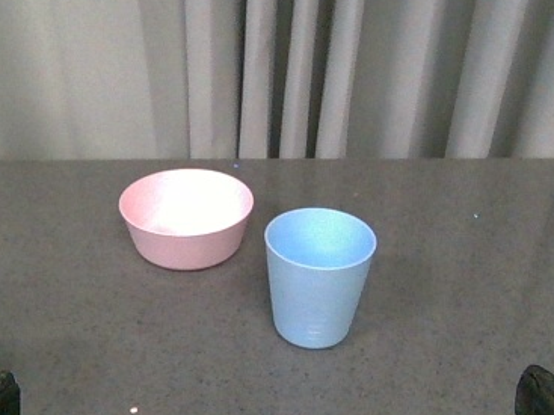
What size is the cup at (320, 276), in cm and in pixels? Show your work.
Real size ≈ 10.3 cm
Edge pixels: (320, 209), (320, 347)
Apparent size = 347 − 209 = 138 px
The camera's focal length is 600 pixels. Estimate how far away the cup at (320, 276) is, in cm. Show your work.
Distance = focal length × real size / apparent size = 600 × 10.3 / 138 = 44.8 cm
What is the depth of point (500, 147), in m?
0.71
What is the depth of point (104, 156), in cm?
71.9
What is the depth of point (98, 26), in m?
0.62
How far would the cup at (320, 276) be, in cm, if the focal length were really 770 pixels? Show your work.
Distance = focal length × real size / apparent size = 770 × 10.3 / 138 = 57.5 cm
